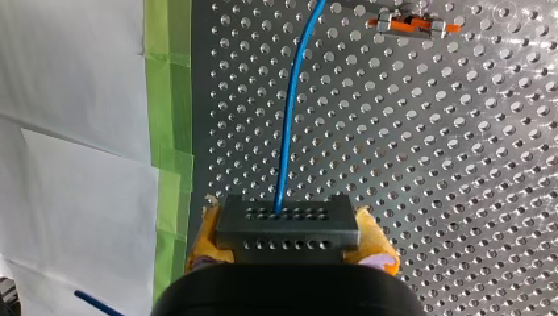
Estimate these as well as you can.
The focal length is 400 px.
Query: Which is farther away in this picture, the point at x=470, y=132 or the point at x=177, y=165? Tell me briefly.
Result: Farther: the point at x=177, y=165
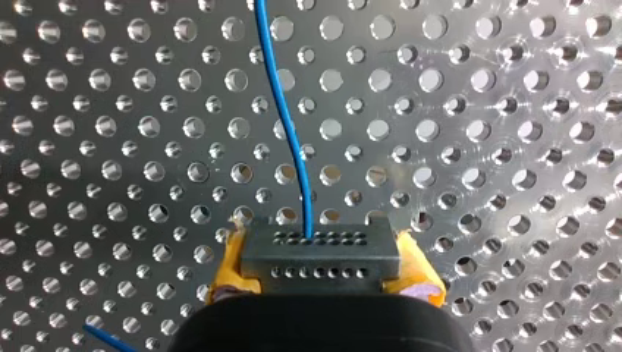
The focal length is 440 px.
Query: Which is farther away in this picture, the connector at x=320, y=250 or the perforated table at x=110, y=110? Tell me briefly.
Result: Farther: the perforated table
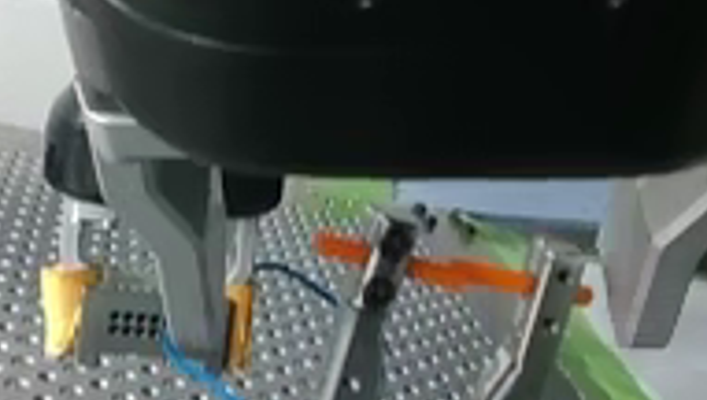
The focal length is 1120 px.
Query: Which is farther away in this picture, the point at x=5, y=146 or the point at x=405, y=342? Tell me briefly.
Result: Farther: the point at x=5, y=146
